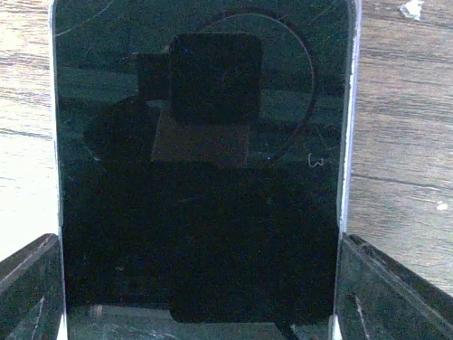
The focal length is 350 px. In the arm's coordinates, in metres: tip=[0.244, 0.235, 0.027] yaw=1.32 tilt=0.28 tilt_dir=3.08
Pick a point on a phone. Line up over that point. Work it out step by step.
Phone: pixel (205, 66)
Where the gripper would land: (200, 257)
Error right in the image ≈ 0.002 m
Error up in the image ≈ 0.050 m
Image right, in the arm's axes = (cos(yaw), sin(yaw)) = (cos(1.32), sin(1.32)) = (0.248, 0.969)
Image up, in the arm's axes = (-sin(yaw), cos(yaw)) = (-0.969, 0.248)
Move = error right × image right + error up × image up = 0.002 × (0.248, 0.969) + 0.050 × (-0.969, 0.248) = (-0.048, 0.014) m
Goal = tip + move = (0.244, 0.235) + (-0.048, 0.014) = (0.196, 0.249) m
Length of the move = √((-0.048)² + 0.014²) = 0.050 m
Lined up to begin with (within 0.02 m)? 0.050 ≥ 0.02, so no
